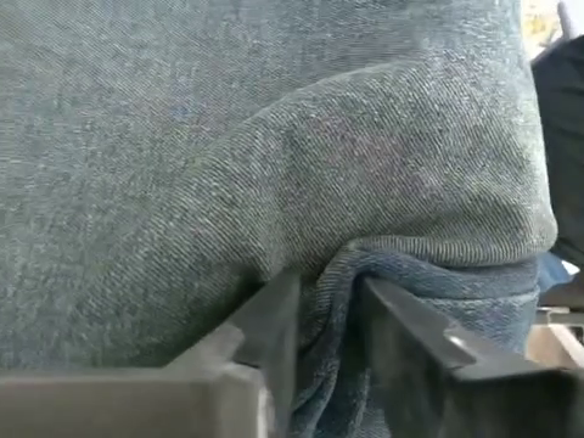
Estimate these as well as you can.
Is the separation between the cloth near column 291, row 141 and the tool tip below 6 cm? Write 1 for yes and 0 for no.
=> 1
